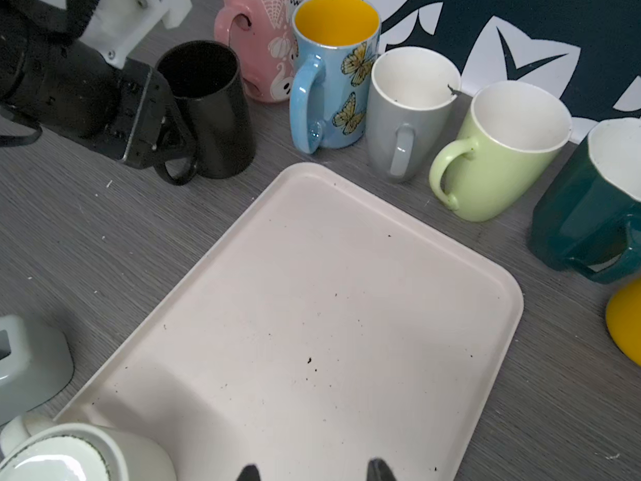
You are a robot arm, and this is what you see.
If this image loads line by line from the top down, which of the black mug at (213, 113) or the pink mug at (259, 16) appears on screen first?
the pink mug
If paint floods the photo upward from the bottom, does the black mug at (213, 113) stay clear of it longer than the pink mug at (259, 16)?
no
